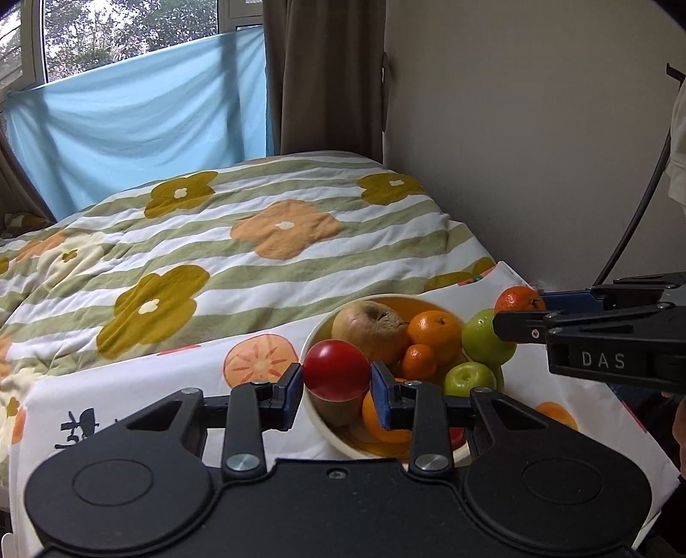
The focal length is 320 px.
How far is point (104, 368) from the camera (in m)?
0.309
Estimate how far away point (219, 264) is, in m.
0.716
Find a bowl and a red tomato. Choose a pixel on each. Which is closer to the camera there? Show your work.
Bowl: at (351, 438), depth ~ 25.8 cm
Red tomato: at (337, 372), depth ~ 13.5 cm
Compare the depths: 13.5 < 25.8
Closer: red tomato
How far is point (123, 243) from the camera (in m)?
0.809
